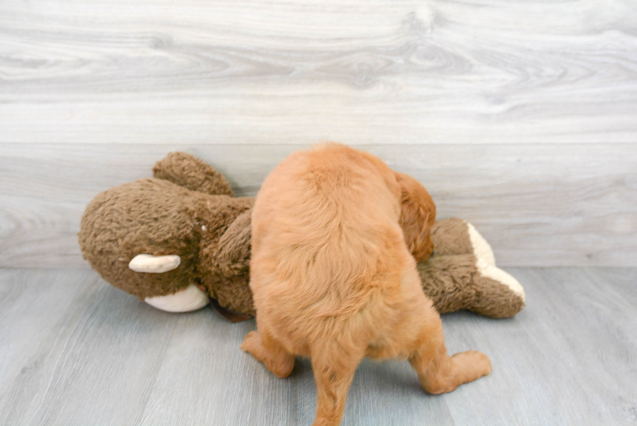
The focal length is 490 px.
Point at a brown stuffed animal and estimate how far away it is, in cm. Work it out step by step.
Location: (212, 246)
Edges: (82, 227), (520, 285)
Apparent size = sqrt((520 - 82)^2 + (285 - 227)^2) = 442 px
True size ≈ 48.0 cm
Distance = focal length * true size / apparent size = 490 * 48.0 / 442 = 53.2 cm
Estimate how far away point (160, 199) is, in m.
0.52
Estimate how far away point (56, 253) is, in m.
0.65
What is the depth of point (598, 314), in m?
0.59
